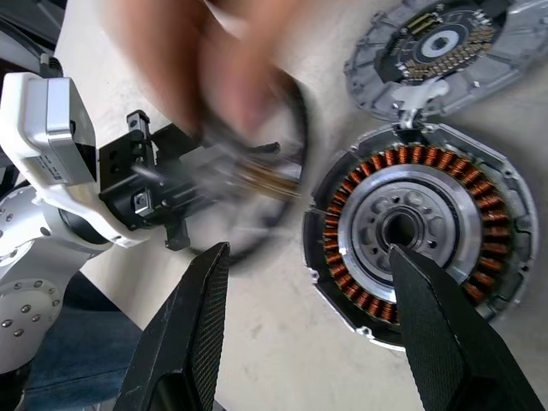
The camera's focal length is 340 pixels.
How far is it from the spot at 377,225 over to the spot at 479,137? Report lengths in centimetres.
5.6 cm.

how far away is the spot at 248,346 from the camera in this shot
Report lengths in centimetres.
19.8 cm.

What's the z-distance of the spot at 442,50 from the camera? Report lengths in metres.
0.153 m.

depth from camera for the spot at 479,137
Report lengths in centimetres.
14.1 cm.

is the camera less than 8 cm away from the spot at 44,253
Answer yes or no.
No.

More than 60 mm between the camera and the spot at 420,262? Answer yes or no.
Yes.

